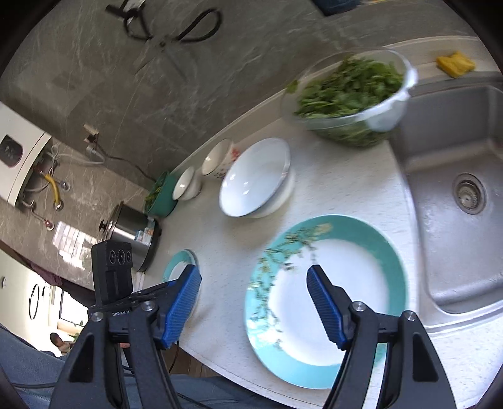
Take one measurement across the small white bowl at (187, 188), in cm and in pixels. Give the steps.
True size ≈ 10.0 cm
Edge pixels: (181, 200), (196, 170)
Size in the image = sqrt((196 - 181)^2 + (200 - 170)^2) = 34 px
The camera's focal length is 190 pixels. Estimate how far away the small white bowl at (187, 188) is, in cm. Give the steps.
Distance = focal length * true size / size in the image = 190 * 10.0 / 34 = 55.9 cm
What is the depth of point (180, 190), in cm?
60.3
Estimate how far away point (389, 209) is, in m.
0.188
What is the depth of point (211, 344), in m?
0.293
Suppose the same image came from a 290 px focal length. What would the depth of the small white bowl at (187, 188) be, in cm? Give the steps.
Distance = focal length * true size / size in the image = 290 * 10.0 / 34 = 85.3 cm
